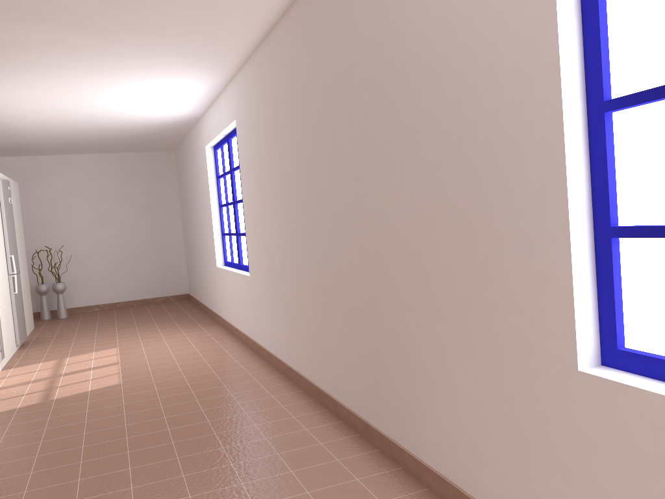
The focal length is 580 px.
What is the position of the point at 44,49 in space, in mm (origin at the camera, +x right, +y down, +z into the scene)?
(-1981, -1374, 3961)

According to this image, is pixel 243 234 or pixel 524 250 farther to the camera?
pixel 243 234

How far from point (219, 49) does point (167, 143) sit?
15.4 ft

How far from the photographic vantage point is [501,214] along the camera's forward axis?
6.08 ft

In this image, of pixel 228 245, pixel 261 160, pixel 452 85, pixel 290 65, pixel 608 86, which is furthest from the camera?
pixel 228 245

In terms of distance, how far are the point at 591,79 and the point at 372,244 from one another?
1.38m

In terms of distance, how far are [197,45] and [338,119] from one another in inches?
67.5

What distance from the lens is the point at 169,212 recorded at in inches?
377

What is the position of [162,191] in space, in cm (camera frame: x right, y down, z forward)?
(-282, -96, 955)

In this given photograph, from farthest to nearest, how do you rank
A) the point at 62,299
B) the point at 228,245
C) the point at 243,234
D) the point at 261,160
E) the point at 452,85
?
1. the point at 62,299
2. the point at 228,245
3. the point at 243,234
4. the point at 261,160
5. the point at 452,85

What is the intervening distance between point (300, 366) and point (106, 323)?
473 centimetres

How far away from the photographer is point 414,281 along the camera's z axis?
2.42m

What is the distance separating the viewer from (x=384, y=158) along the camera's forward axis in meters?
2.57

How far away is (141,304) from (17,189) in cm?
264

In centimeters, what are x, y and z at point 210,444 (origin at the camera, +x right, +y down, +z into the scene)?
(-67, 107, 318)

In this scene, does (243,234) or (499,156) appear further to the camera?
(243,234)

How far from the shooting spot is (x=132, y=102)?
18.9 feet

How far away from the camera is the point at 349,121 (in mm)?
2884

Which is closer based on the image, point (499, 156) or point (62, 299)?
point (499, 156)

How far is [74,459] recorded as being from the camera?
10.2 feet

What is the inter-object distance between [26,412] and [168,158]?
616 cm

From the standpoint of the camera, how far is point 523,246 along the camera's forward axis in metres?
1.77

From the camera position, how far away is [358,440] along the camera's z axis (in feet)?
10.0
